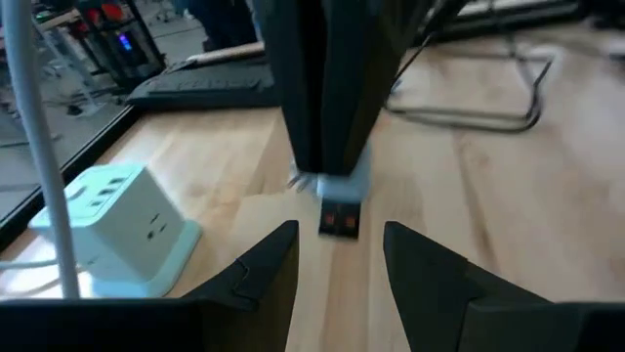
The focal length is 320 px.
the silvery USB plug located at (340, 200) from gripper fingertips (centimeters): 2
